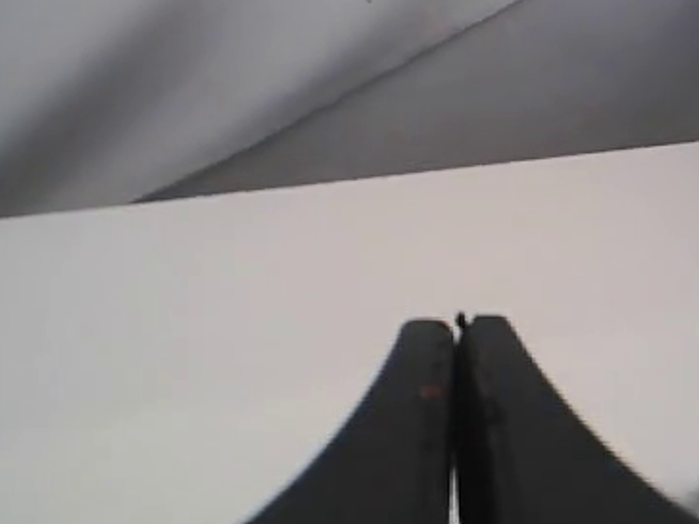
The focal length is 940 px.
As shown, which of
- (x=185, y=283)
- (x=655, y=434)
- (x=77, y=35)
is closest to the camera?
(x=655, y=434)

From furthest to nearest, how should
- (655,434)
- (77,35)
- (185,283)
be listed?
(77,35) → (185,283) → (655,434)

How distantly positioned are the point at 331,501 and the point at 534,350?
436 mm

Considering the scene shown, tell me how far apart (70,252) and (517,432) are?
0.58m

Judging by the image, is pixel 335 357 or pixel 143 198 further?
pixel 143 198

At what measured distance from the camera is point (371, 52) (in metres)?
0.83

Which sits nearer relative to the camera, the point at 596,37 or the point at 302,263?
the point at 302,263

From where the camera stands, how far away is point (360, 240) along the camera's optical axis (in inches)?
24.37

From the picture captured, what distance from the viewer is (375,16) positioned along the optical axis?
0.81 meters

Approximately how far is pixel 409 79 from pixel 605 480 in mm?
793

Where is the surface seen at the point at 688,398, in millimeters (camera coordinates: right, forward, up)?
(165, 457, -67)

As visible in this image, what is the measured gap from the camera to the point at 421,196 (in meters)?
0.67

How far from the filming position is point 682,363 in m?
0.48

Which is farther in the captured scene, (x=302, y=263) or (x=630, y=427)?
(x=302, y=263)

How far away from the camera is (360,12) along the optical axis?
31.75 inches

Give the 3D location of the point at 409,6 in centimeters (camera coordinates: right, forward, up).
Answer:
(5.2, 81.5, 22.4)

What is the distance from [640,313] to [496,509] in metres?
0.47

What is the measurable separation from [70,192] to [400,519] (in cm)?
77.9

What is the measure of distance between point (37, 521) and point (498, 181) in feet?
1.27

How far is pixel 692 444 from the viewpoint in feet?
1.41

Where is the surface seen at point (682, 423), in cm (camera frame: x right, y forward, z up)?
(15.7, 44.2, -7.6)

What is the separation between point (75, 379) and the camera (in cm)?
51.0

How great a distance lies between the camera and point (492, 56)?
85.8 centimetres
